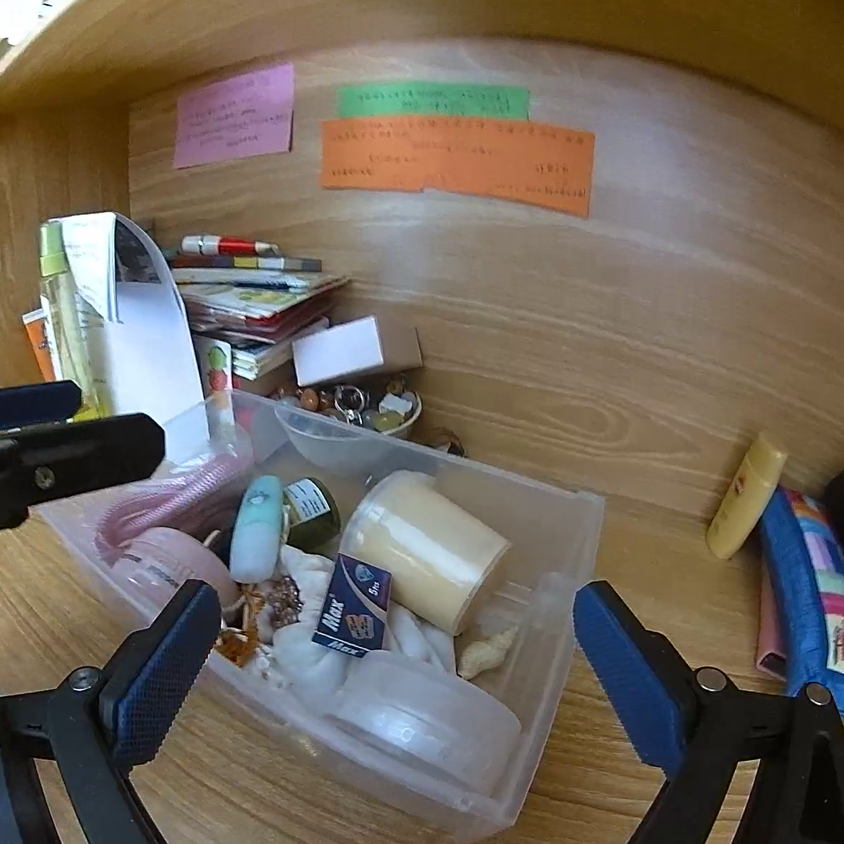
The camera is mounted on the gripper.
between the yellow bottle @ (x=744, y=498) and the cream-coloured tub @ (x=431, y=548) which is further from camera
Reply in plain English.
The yellow bottle is the more distant one.

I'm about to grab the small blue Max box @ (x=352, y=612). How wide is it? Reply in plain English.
Best guess: 2.6 cm.

